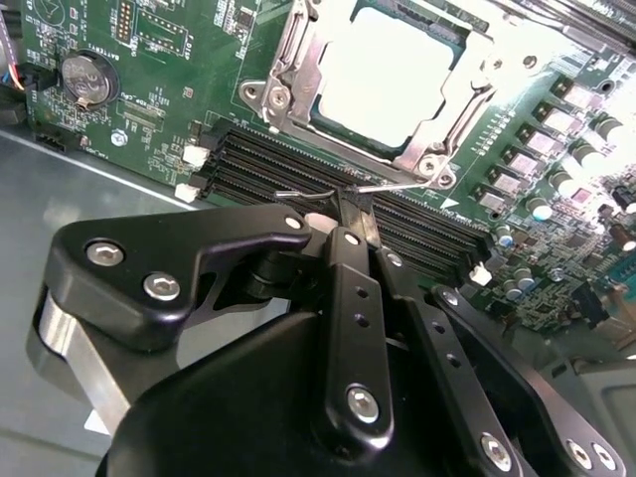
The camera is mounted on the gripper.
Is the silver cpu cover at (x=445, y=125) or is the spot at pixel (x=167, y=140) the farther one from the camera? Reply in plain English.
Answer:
The spot at pixel (x=167, y=140), by depth.
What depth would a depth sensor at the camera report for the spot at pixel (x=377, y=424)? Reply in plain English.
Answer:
Estimated at 0.063 meters.
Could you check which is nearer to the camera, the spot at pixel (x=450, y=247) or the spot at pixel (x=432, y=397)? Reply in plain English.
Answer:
That would be the spot at pixel (x=432, y=397).
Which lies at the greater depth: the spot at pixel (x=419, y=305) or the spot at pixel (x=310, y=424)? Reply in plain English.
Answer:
The farther one is the spot at pixel (x=419, y=305).
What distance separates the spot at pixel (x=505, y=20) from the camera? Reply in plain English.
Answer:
It's 0.138 meters away.
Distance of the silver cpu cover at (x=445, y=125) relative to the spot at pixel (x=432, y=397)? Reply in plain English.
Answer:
Straight line: 0.115 meters.
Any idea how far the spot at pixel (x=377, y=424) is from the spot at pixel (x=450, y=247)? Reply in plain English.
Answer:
roughly 0.148 meters
